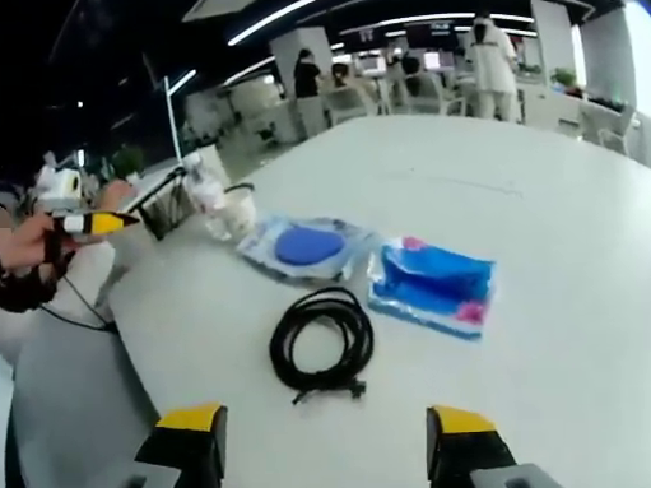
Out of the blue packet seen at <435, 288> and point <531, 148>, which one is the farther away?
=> Point <531, 148> sits farther back.
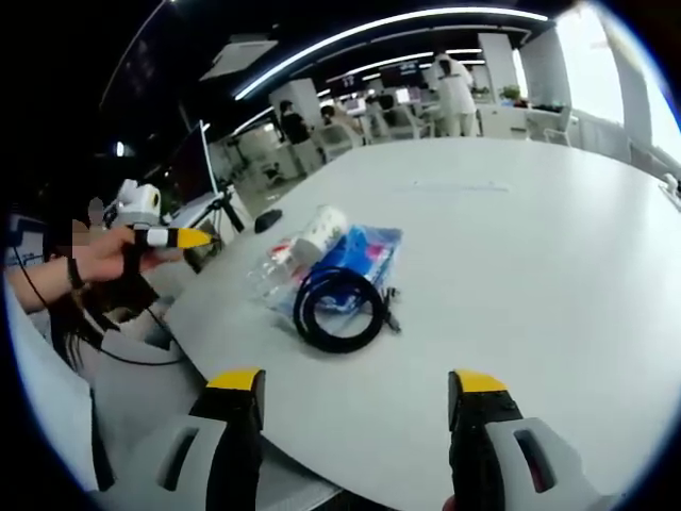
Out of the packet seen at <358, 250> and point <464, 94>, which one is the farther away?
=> Point <464, 94> sits farther back.
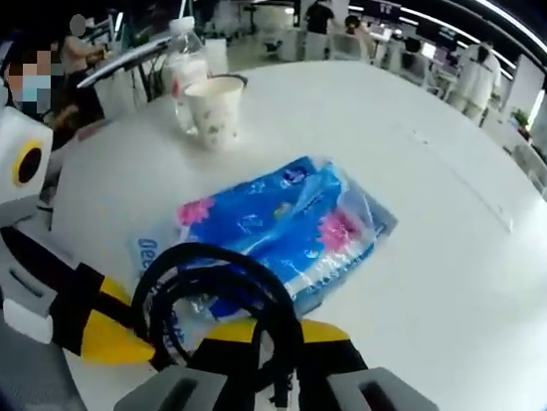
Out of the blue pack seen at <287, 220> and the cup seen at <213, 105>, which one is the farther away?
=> The cup sits farther back.
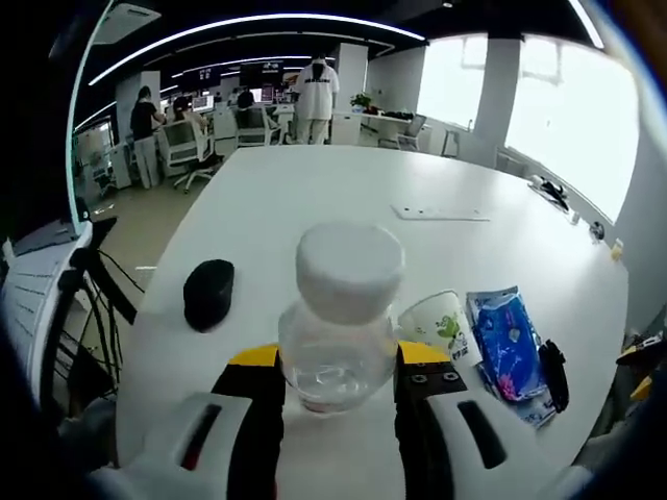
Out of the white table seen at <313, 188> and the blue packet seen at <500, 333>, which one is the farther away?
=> The white table sits farther back.
